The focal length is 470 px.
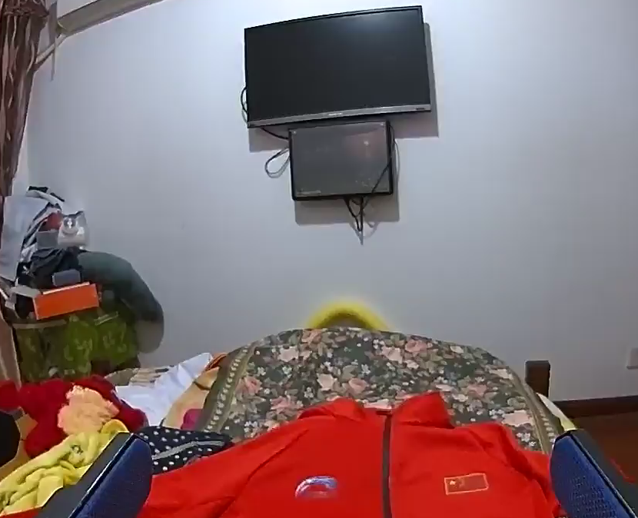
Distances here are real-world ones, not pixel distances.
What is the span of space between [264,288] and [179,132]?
2.662 ft

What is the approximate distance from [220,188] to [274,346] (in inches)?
40.97

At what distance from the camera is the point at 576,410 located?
175.7 centimetres

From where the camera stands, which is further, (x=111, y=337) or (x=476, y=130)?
(x=111, y=337)

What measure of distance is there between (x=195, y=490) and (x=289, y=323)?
1410mm

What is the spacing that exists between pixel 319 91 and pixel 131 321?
1348mm

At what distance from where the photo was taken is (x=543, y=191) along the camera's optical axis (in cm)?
169.5

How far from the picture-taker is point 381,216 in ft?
6.132

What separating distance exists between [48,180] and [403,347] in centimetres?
213.2

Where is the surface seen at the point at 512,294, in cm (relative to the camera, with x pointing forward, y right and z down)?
(178.2, 77.3, 13.7)

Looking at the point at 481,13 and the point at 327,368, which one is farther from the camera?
the point at 481,13

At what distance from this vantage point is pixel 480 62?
168.4 centimetres

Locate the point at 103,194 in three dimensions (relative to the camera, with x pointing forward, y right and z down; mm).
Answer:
(2174, -1075, -331)

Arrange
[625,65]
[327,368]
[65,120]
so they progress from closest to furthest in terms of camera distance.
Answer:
[327,368]
[625,65]
[65,120]

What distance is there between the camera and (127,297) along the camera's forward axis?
2.001 metres

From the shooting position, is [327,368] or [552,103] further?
[552,103]

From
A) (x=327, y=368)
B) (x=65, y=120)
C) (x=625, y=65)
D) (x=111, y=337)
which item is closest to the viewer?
(x=327, y=368)

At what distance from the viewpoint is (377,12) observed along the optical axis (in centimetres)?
169.8

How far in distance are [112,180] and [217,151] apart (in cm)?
59.6

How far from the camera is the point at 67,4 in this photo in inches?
77.34

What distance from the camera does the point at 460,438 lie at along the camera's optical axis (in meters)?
0.681

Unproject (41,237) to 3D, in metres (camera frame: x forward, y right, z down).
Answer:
(1.893, -1.265, -0.115)

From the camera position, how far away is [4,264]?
191.4 cm
